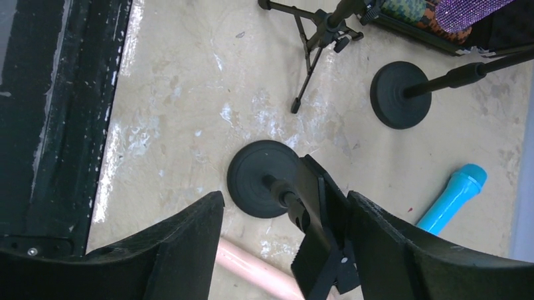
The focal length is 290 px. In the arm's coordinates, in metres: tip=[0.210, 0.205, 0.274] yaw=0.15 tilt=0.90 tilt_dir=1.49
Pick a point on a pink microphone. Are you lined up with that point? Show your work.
Pink microphone: pixel (458, 12)
Where the gripper would land, going straight down: (232, 192)
Offset right in the image ≈ 0.180 m
Offset up in the image ≈ 0.169 m
Image right, in the arm's axes = (cos(yaw), sin(yaw)) = (cos(0.15), sin(0.15)) = (0.989, 0.149)
Image up, in the arm's axes = (-sin(yaw), cos(yaw)) = (-0.149, 0.989)
Move = offset right · image right + offset up · image up = 0.180 · (0.989, 0.149) + 0.169 · (-0.149, 0.989) = (0.153, 0.194) m
New position = tip + move = (0.210, 0.205) + (0.153, 0.194) = (0.363, 0.399) m
Distance to move = √(0.153² + 0.194²) = 0.247 m
Lined up (within 0.02 m)? 0.247 ≥ 0.02, so no
